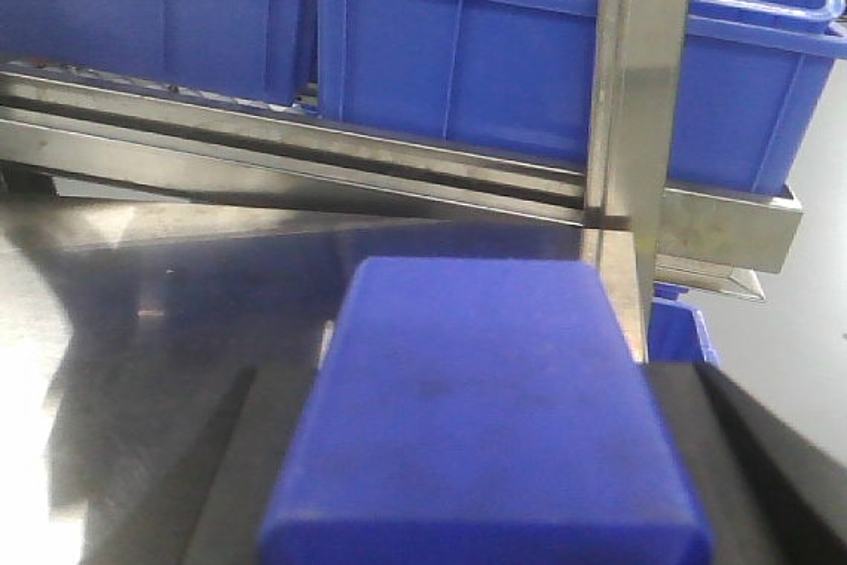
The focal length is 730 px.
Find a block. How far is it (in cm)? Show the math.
Position in the image: (476, 478)
Edge pixels: (297, 426), (664, 426)
Apparent size = 664 - 297 = 367 px
True size ~ 4.1 cm
Depth = focal length * true size / apparent size = 730 * 4.1 / 367 = 8.2 cm
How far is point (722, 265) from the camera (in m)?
0.65
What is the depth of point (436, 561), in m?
0.07
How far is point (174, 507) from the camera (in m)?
0.08
